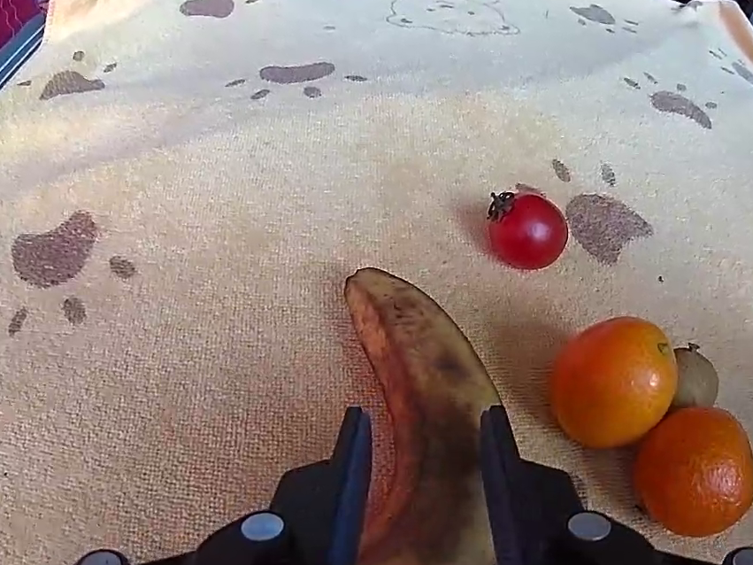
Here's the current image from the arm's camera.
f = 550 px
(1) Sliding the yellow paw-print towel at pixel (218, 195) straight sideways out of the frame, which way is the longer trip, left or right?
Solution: right
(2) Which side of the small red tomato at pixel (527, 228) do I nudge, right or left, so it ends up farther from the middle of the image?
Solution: left
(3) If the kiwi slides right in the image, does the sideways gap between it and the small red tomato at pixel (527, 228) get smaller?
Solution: no
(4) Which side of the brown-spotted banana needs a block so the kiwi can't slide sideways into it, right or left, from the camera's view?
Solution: right
